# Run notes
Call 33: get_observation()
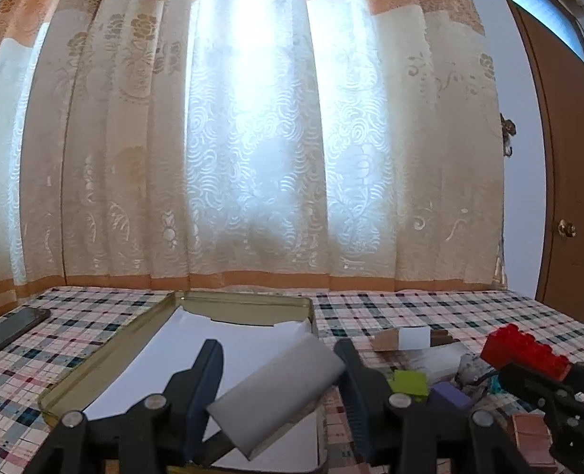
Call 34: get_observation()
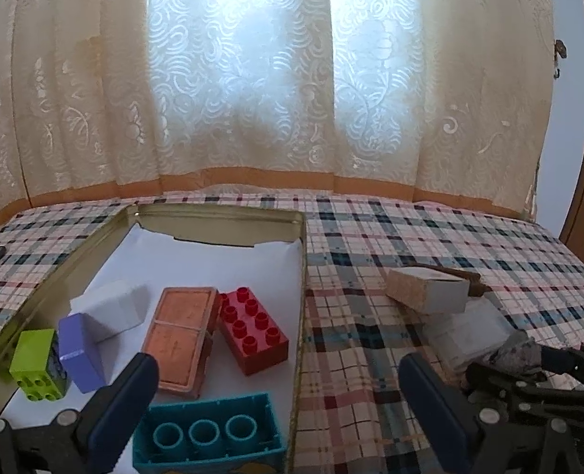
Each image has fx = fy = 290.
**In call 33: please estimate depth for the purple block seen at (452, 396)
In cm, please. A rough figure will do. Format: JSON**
{"answer_cm": 18}

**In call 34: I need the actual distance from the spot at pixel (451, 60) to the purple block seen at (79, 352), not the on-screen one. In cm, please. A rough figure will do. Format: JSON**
{"answer_cm": 57}

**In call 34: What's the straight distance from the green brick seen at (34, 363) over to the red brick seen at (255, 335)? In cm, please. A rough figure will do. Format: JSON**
{"answer_cm": 15}

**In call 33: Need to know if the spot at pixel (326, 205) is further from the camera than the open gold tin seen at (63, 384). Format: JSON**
{"answer": true}

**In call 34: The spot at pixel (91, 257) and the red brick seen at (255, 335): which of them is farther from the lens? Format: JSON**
{"answer": "spot at pixel (91, 257)"}

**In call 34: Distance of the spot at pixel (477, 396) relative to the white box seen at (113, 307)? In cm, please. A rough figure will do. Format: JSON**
{"answer_cm": 26}

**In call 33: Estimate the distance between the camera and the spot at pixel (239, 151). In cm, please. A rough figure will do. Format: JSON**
{"answer_cm": 56}

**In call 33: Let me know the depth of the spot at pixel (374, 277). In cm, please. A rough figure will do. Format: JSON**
{"answer_cm": 59}

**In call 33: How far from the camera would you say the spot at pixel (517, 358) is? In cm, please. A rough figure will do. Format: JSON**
{"answer_cm": 12}

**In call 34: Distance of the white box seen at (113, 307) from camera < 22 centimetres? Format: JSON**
{"answer": true}

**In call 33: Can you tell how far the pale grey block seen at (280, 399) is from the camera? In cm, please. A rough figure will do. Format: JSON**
{"answer_cm": 8}

